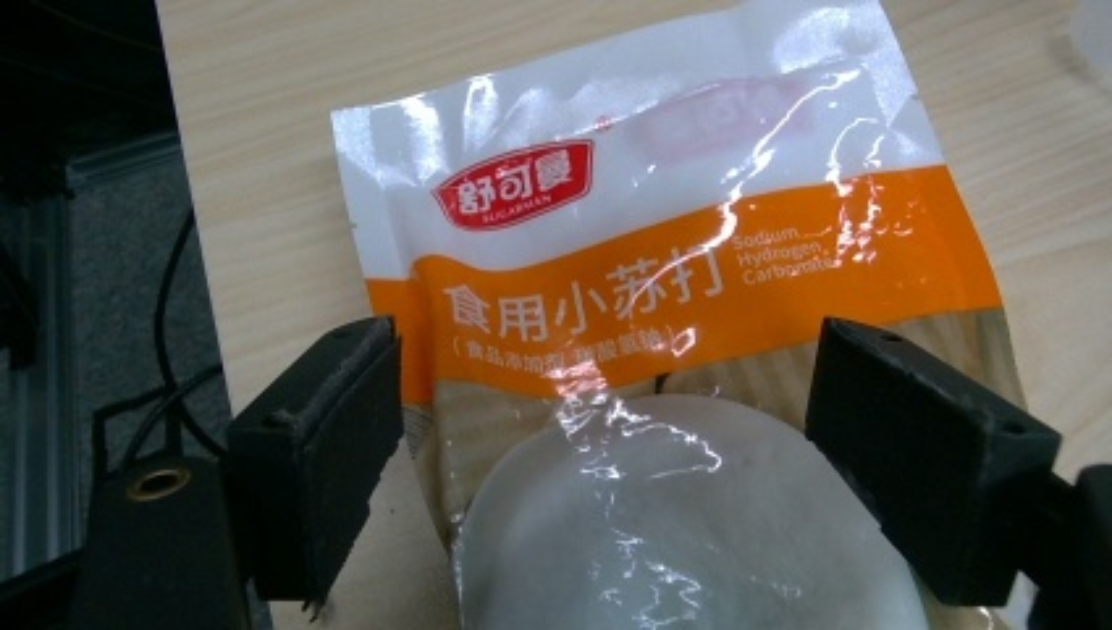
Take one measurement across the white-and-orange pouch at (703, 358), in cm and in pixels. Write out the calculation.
Real size ≈ 13.5 cm
Edge pixels: (410, 436), (994, 282)
Size in pixels = √((994 - 410)² + (436 - 282)²) = 604 px
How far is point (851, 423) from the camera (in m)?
0.09
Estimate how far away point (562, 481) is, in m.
0.11
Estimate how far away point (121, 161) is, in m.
1.12
